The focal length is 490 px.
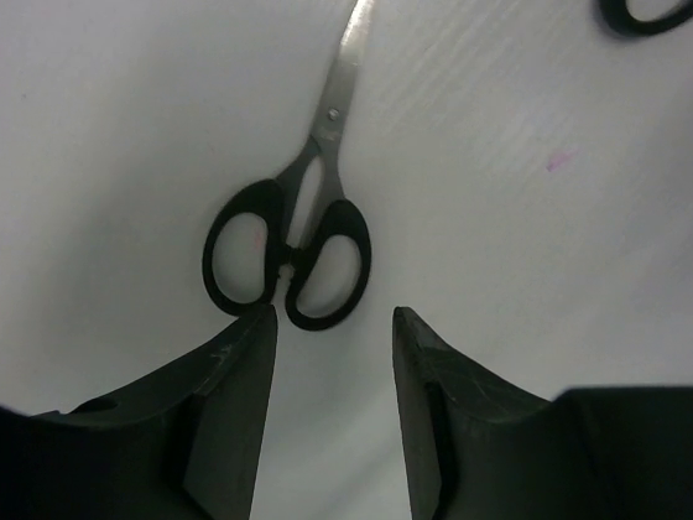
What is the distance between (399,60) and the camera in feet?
0.49

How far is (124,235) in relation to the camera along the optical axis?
6.50 inches

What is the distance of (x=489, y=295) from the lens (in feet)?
0.63

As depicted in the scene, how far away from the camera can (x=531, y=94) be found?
16.0 cm

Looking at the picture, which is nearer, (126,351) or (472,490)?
(472,490)

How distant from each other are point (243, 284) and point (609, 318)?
0.500ft

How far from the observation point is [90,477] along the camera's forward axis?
2.02 inches

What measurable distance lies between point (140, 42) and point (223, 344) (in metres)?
0.10

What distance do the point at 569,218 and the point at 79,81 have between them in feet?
0.56

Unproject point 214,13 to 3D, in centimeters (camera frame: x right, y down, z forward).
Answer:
(-3.8, -7.2, 14.0)

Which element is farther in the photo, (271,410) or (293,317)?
(271,410)

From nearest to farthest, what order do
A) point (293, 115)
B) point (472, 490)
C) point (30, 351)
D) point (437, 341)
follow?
point (472, 490)
point (437, 341)
point (293, 115)
point (30, 351)

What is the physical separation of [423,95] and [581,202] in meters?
0.07

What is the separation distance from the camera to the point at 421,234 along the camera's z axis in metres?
0.18

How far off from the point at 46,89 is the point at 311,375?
135 millimetres

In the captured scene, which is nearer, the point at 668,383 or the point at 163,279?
the point at 163,279

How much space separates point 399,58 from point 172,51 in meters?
0.07

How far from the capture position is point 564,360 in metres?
0.21

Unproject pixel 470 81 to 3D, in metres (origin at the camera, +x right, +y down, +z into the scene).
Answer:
(0.040, -0.058, 0.156)

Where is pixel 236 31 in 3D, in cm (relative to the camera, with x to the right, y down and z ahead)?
(-3.2, -6.8, 14.3)

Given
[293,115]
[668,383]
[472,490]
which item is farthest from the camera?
[668,383]

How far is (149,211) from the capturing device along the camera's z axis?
162 millimetres

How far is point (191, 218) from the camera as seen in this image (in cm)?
16.5
